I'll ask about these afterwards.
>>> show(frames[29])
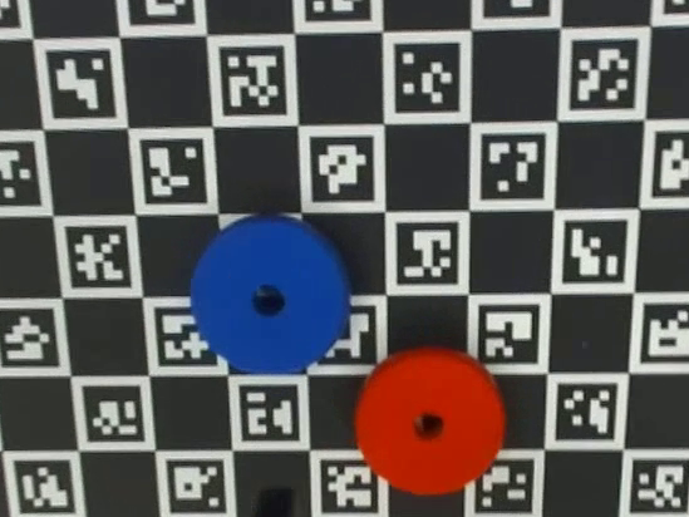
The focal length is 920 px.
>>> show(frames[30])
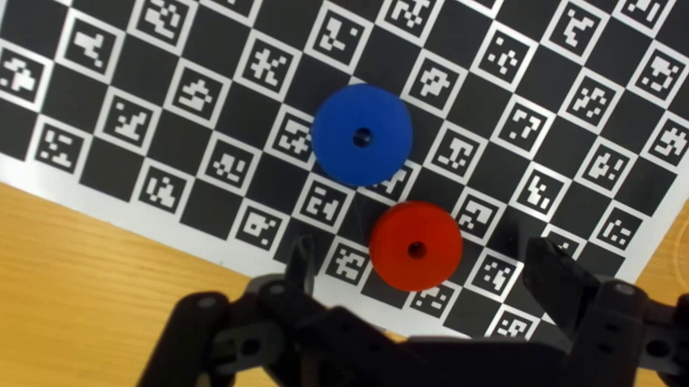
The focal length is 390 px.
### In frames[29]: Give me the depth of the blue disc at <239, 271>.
215 mm.

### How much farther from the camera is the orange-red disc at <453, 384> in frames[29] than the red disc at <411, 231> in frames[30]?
67 mm.

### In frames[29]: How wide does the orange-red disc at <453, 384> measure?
36 mm.

